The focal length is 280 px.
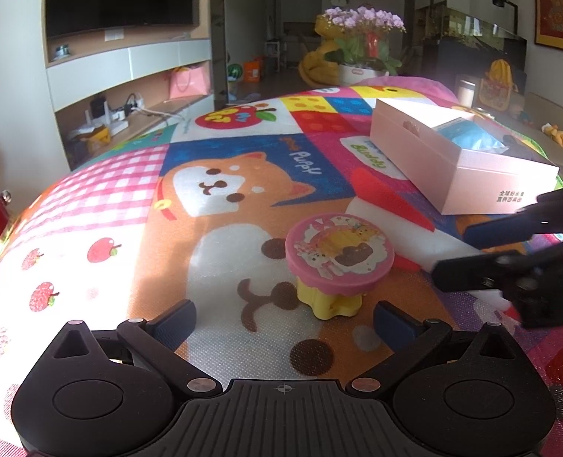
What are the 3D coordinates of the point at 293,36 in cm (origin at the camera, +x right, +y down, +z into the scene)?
(24.2, -396.4, 475.8)

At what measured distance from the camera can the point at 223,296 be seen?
0.542ft

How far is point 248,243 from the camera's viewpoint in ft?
0.671

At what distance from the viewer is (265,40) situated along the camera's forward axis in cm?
471.7

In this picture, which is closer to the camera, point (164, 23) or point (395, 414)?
point (395, 414)

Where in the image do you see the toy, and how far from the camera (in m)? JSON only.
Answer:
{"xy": [338, 264], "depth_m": 0.127}

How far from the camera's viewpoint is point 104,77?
39.61 inches

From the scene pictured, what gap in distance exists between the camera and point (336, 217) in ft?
0.508

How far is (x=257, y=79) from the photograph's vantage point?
391.3 centimetres

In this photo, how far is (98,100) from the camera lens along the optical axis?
4.210ft

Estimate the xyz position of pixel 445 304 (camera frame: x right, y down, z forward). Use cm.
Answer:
(10.7, 4.9, 15.4)

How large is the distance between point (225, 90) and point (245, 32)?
2.002m

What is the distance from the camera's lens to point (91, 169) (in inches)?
13.02

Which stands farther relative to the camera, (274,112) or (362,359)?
(274,112)

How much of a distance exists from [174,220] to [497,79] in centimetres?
256.4

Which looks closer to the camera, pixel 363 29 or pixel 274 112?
pixel 274 112

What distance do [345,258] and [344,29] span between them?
135.0 centimetres

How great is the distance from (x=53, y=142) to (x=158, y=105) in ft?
3.891
